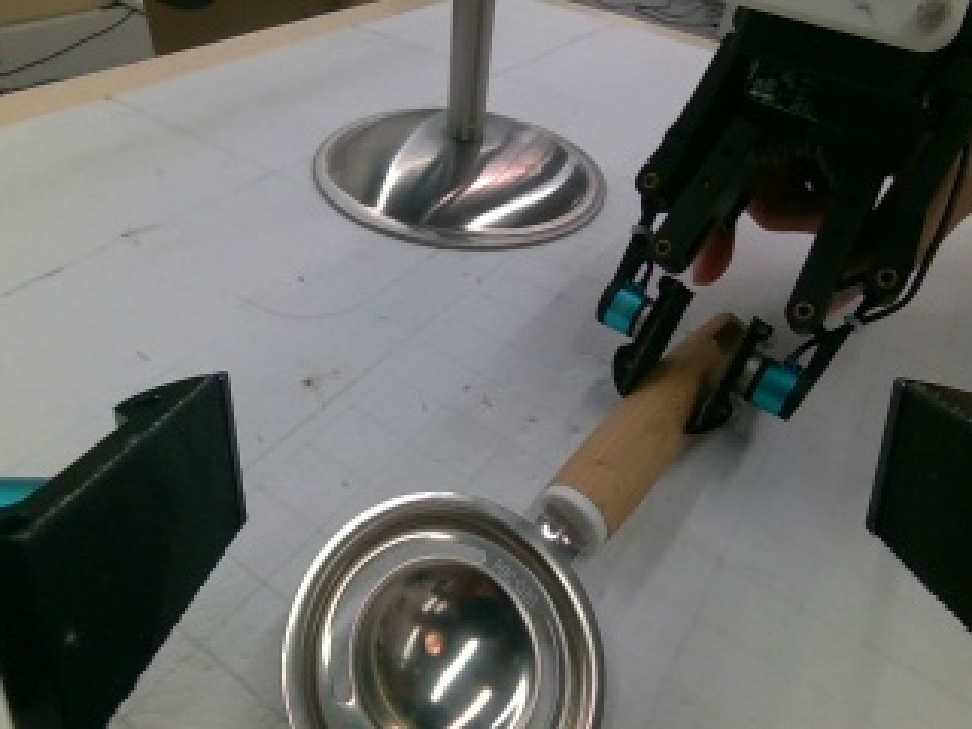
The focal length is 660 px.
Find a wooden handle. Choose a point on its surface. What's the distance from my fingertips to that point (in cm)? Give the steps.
Where the fingertips would meet: pixel (545, 408), depth: about 11.4 cm
Wooden handle: pixel (630, 448), depth: about 19.0 cm
Ahead = object depth - fingertip depth = 19.0 - 11.4 = 7.6 cm
Right of the fingertips: about 3.1 cm
Down from the fingertips: about 1.7 cm
Distance = sqrt(ahead^2 + right^2 + down^2) = sqrt(7.6^2 + 3.1^2 + 1.7^2) = 8.4 cm
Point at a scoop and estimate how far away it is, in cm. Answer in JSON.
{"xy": [441, 639], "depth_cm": 15.8}
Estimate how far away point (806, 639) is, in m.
0.171
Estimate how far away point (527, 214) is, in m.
0.309
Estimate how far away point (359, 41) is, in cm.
47.9
